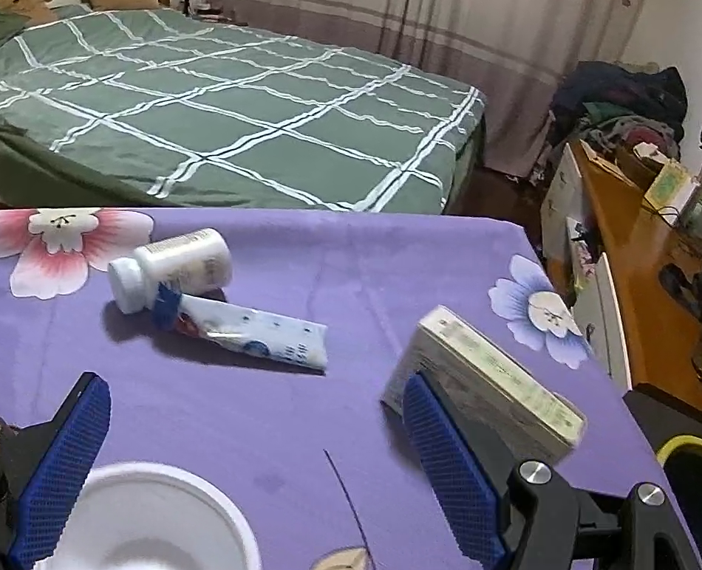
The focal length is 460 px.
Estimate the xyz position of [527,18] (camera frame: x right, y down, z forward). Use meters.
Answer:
(1.189, -1.595, 2.330)

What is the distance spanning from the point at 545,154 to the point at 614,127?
924 mm

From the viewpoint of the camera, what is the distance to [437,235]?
452mm

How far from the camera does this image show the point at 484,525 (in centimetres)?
7.3

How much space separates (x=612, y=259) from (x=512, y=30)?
2.07 meters

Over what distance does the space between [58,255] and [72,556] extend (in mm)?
252

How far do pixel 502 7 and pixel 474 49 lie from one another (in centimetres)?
34.6

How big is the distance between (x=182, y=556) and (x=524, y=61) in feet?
9.80

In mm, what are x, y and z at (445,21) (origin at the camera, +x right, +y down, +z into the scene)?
(686, -1640, 2513)

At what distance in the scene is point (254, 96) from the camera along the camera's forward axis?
4.157 ft

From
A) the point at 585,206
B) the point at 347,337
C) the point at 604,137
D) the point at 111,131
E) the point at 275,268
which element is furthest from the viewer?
the point at 604,137

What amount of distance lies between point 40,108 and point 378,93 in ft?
3.67

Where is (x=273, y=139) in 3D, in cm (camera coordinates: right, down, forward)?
(-17.2, -33.9, 100.9)

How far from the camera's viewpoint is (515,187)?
2770 mm

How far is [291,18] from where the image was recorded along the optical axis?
2768mm

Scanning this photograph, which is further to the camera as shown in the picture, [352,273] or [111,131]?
[111,131]

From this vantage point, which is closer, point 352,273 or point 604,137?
point 352,273

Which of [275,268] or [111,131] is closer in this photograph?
[275,268]

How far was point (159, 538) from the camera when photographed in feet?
0.62

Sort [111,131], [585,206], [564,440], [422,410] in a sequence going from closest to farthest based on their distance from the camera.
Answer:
1. [422,410]
2. [564,440]
3. [111,131]
4. [585,206]

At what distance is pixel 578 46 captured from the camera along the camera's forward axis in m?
2.35

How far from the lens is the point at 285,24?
9.198 ft

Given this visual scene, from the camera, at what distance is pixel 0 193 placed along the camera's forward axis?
908mm
